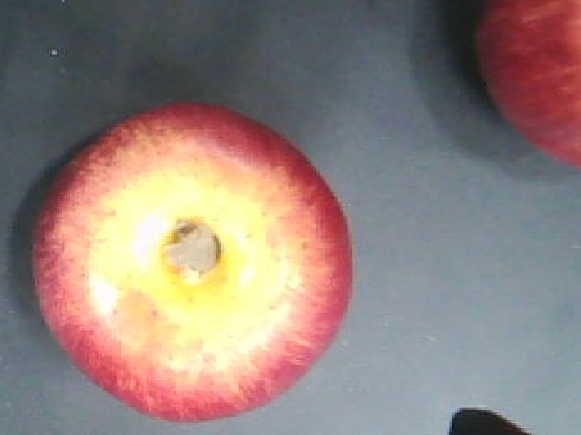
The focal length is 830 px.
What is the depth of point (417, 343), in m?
0.265
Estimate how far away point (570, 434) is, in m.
0.272
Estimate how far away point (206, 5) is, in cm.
25.0
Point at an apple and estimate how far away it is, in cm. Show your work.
Position in the image: (193, 253)
Edges: (82, 152), (302, 372)
Apparent size = √((302 - 82)² + (372 - 152)²) = 311 px
Physical size ≈ 7.6 cm
Distance from the camera = focal length × physical size / apparent size = 830 × 7.6 / 311 = 20.3 cm
